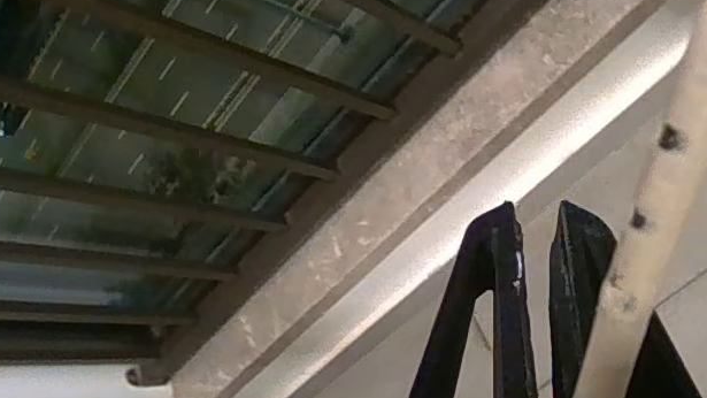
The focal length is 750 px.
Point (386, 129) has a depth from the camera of 41 inches.
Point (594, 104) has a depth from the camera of 41 inches.
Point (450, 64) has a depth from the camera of 39 inches.
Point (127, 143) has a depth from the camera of 37 inches.
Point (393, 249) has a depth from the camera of 44 inches.
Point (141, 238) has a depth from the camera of 44 inches.
